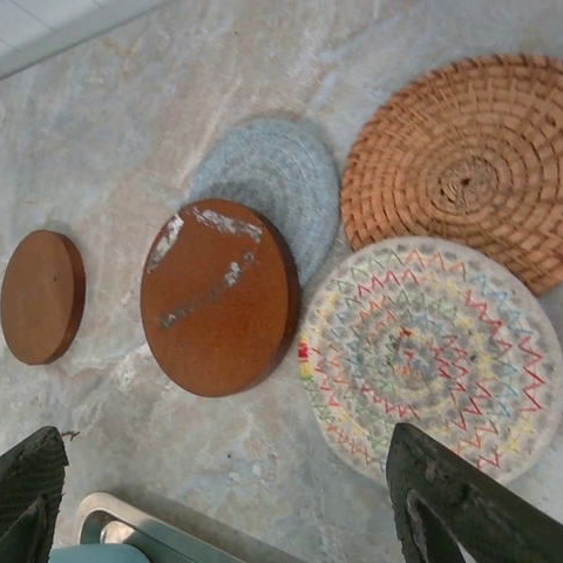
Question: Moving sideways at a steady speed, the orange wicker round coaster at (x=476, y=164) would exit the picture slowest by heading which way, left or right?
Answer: left

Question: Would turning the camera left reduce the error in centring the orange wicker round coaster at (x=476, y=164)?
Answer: no

